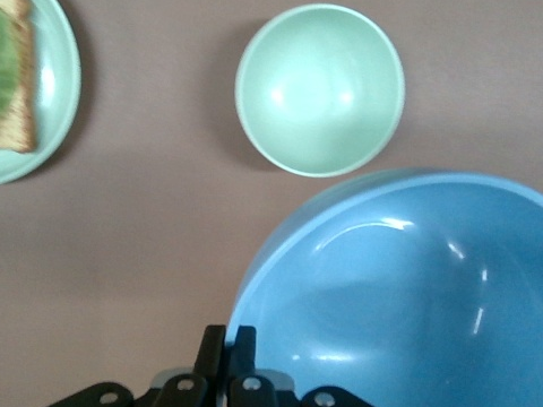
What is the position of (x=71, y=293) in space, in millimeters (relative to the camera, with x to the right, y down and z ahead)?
(-194, 87, 417)

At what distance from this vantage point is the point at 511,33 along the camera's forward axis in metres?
0.41

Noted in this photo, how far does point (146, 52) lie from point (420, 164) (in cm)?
27.6

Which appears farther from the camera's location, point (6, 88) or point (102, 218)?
point (102, 218)

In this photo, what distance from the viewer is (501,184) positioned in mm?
138

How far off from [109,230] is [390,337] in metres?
0.30

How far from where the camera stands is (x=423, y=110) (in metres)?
0.42

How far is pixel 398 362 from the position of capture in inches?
7.89

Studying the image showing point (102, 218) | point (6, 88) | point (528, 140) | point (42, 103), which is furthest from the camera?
point (528, 140)

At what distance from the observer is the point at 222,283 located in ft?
1.42

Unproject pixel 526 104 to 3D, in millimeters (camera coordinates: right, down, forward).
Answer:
(247, -96, 431)

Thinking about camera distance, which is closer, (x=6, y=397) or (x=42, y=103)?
(x=42, y=103)

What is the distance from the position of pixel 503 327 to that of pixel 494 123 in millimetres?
306

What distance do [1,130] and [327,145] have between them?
0.28 metres

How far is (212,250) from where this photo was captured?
0.42 meters

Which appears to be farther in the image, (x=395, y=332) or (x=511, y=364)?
(x=395, y=332)

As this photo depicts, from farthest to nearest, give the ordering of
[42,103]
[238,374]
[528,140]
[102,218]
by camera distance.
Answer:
[528,140] > [102,218] > [42,103] > [238,374]

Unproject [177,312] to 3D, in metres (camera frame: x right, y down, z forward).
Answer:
(-0.094, 0.109, 0.433)

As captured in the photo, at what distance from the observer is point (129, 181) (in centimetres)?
40.2

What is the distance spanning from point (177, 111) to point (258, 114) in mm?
77

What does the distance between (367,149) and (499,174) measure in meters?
0.16

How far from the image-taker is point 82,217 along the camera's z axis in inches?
15.90

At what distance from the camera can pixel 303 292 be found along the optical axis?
0.626ft
